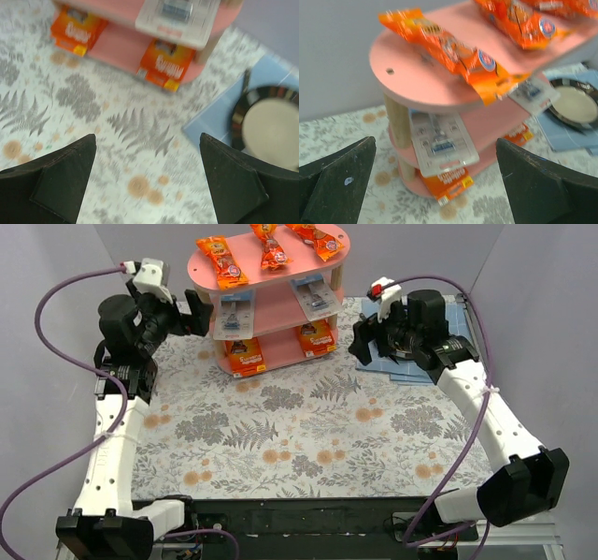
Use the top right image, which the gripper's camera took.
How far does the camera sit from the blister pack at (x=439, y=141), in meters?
Approximately 0.36 m.

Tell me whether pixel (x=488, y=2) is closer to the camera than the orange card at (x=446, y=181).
yes

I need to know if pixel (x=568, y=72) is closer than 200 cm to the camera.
yes

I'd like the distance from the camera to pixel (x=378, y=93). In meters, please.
Around 0.63 m.

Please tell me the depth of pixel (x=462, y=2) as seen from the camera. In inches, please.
Depth: 14 in.

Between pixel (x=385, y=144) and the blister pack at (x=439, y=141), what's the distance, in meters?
Straight line: 0.27 m.

